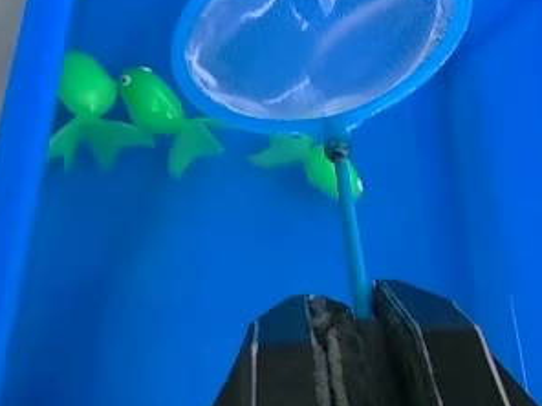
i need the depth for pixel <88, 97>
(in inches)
8.7 in
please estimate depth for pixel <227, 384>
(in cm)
6.8 cm
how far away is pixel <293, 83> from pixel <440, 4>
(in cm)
4.1 cm
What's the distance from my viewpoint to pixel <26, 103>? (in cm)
17.5 cm
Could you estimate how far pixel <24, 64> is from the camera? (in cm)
18.0 cm
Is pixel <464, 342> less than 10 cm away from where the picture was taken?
yes
